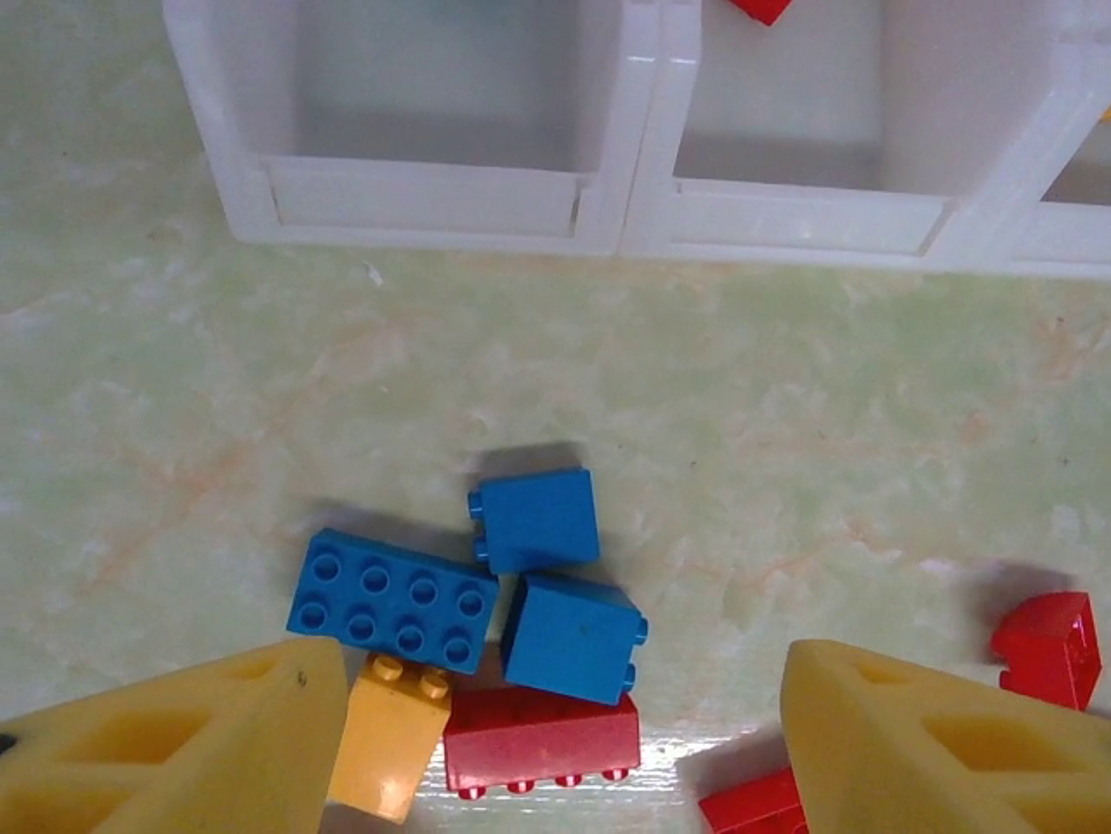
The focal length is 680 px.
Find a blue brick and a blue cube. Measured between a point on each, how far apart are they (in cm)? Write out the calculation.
Blue brick: at (372, 595), depth ≈ 22.1 cm
Blue cube: at (539, 520), depth ≈ 23.4 cm
Offset in the image plane ≈ 5.8 cm
Depth offset = 23.4 − 22.1 = 1.3 cm
Straight-line distance = √(offset in the image plane² + depth offset²) = √(5.8² + 1.3²) = 5.9 cm
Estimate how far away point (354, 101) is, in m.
0.239
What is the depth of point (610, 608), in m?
0.222
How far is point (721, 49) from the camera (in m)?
0.255
